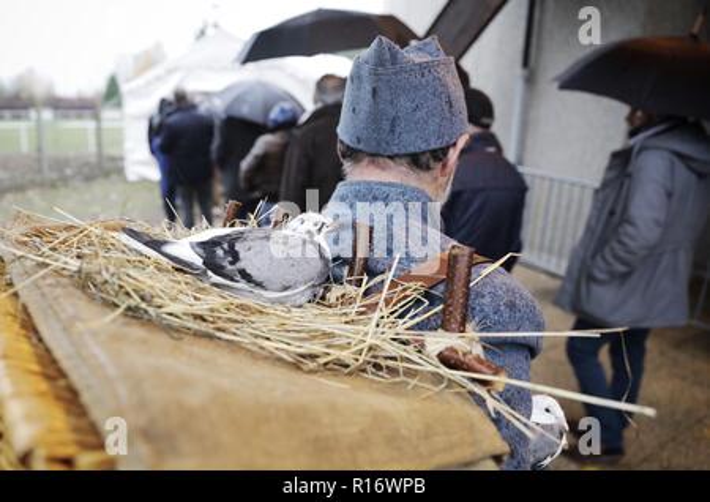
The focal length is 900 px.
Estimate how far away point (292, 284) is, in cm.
145.6
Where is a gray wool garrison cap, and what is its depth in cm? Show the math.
Pixel: (403, 100)
Opposite edges: (338, 125), (459, 81)
Span in the image = sqrt((459 - 338)^2 + (125 - 81)^2) = 129 px
Physical span: about 23.1 cm
Distance = focal length * physical span / span in the image = 900 * 23.1 / 129 = 161.2 cm
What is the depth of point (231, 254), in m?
1.455
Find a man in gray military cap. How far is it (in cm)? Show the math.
Pixel: (414, 188)
Opposite edges: (363, 52), (527, 466)
Span in the image = sqrt((527 - 363)^2 + (466 - 52)^2) = 445 px
Physical span: about 79.5 cm
Distance = focal length * physical span / span in the image = 900 * 79.5 / 445 = 160.8 cm
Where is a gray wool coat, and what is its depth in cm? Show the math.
Pixel: (485, 295)
Opposite edges: (352, 182), (529, 466)
Span in the image = sqrt((529 - 352)^2 + (466 - 182)^2) = 335 px
Physical span: about 58.2 cm
Distance = focal length * physical span / span in the image = 900 * 58.2 / 335 = 156.4 cm
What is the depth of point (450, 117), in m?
1.625
